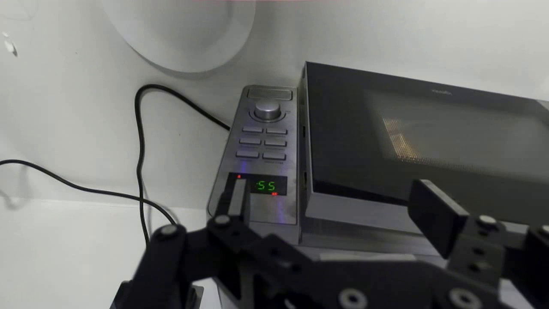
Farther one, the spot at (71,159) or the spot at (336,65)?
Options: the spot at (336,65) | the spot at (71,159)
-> the spot at (71,159)
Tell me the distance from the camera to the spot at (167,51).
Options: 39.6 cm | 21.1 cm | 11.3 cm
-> 39.6 cm
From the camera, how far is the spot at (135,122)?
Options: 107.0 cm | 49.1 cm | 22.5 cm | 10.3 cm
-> 49.1 cm
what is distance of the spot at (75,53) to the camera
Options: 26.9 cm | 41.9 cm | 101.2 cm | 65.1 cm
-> 41.9 cm
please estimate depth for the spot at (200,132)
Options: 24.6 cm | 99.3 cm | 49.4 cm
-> 49.4 cm
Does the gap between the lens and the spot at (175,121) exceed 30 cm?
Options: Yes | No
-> Yes
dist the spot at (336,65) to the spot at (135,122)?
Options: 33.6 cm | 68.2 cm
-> 33.6 cm
